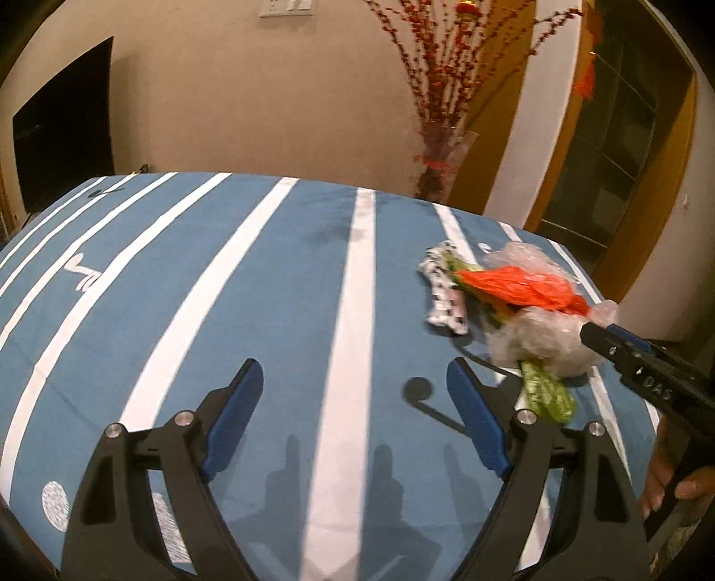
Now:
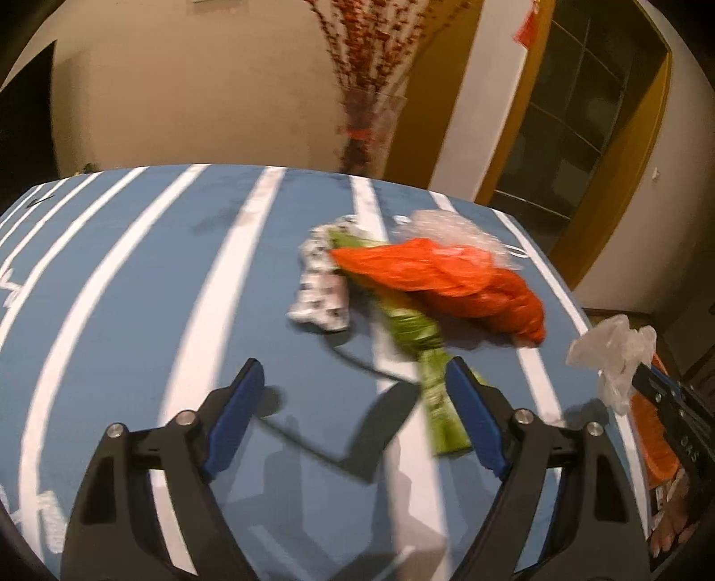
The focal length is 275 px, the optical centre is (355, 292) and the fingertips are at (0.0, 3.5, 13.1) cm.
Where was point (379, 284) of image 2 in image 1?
[498, 299]
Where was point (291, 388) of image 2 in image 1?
[434, 379]
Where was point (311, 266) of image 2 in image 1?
[435, 281]
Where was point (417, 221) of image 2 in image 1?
[507, 252]
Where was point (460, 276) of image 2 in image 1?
[549, 296]
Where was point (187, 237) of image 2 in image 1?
[303, 246]
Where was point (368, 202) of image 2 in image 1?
[454, 229]
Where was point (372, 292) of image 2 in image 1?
[490, 306]
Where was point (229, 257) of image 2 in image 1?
[355, 268]
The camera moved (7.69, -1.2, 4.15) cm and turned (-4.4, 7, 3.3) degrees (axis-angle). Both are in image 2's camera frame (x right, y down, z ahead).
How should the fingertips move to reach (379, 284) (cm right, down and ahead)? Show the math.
Match in image 1: (498, 299)
Lens distortion: too large to triangulate
Depth ≈ 18.7 cm
Right of the camera = (x - centre x) * depth / focal length = (379 - 355) * 18.7 / 275 = 1.6 cm
Down from the camera = (y - centre y) * depth / focal length = (284 - 292) * 18.7 / 275 = -0.5 cm
From the fingertips = (right, down, depth) - fingertips = (1.6, -0.5, 18.7) - (0.0, 3.5, 13.1) = (1.6, -4.0, 5.6) cm
Between the fingers? no
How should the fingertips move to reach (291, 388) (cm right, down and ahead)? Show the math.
Match in image 1: (434, 379)
Lens distortion: too large to triangulate
Depth ≈ 15.6 cm
Right of the camera ≈ -3.9 cm
Down from the camera ≈ 5.8 cm
From the fingertips = (right, down, depth) - fingertips = (-3.9, 5.8, 15.6) - (0.0, 3.5, 13.1) = (-3.9, 2.3, 2.5) cm
Between the fingers? no
